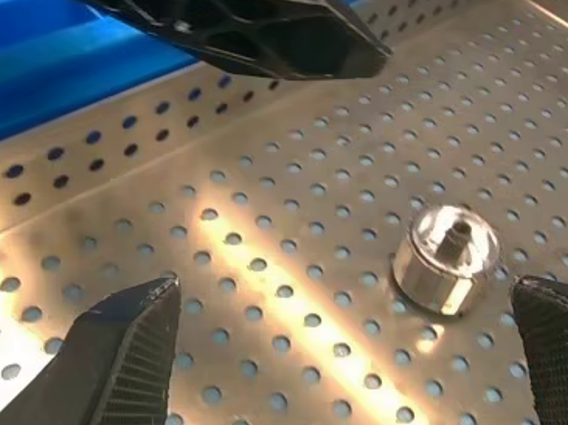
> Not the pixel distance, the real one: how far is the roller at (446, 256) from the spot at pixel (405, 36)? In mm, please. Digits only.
169
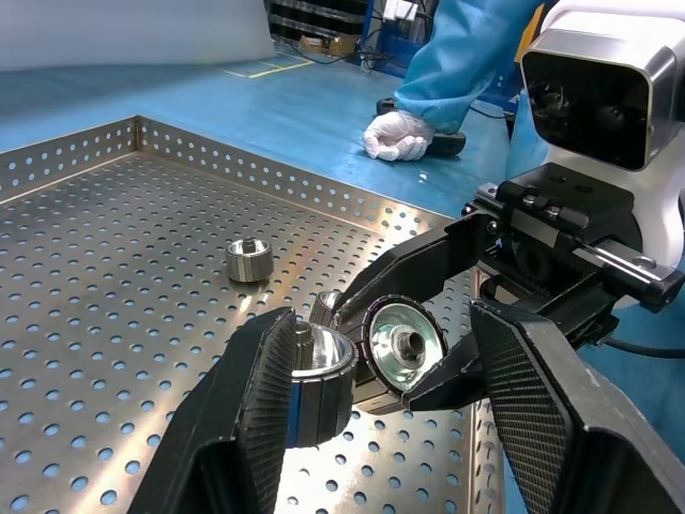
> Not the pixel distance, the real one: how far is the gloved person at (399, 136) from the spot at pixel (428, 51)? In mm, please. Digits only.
132
